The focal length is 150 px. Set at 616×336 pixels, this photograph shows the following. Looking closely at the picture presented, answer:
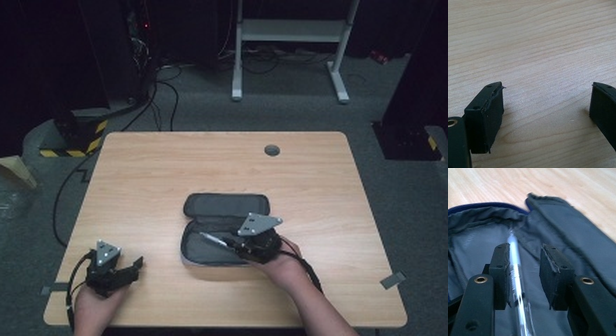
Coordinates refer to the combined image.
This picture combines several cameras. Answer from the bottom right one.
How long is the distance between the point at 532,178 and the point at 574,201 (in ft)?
0.342

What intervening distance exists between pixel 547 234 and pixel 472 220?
0.100m

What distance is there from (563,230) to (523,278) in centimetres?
7.2

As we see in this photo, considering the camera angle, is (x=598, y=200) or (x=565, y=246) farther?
(x=598, y=200)

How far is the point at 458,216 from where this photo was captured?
0.179 metres

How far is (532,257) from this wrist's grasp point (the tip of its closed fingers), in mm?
77

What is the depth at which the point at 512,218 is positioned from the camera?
0.697 feet

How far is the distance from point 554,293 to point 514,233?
0.469 feet

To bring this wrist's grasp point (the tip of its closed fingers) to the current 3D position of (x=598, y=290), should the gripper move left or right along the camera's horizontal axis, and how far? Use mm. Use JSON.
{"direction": "right", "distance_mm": 33}

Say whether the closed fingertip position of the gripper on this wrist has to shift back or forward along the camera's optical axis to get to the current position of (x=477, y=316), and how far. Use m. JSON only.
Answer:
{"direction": "back", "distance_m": 0.063}

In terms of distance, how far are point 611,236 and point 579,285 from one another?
0.212 metres

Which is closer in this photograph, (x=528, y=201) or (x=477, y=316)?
(x=477, y=316)

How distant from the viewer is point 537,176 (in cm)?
33.1

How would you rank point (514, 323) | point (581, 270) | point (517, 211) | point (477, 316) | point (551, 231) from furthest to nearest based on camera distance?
point (517, 211), point (551, 231), point (581, 270), point (514, 323), point (477, 316)

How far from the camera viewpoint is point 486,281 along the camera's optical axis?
0.067 meters

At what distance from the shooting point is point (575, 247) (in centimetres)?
16.9

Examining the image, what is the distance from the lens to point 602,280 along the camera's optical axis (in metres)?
0.148

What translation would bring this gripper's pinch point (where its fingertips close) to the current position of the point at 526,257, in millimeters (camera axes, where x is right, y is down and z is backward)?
(-2, 0, -76)

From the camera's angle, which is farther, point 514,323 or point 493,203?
point 493,203

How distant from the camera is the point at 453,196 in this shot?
24.8 cm

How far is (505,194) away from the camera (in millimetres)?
274

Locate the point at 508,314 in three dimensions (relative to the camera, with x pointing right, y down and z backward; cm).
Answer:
(-2.2, 5.7, -13.9)

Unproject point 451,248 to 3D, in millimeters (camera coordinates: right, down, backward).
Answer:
(-98, -4, -174)

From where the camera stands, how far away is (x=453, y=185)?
0.874 ft

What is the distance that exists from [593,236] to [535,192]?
0.147 m

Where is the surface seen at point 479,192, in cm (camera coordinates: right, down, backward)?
(-9.5, -10.9, -26.6)

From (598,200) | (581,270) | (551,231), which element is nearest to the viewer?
(581,270)
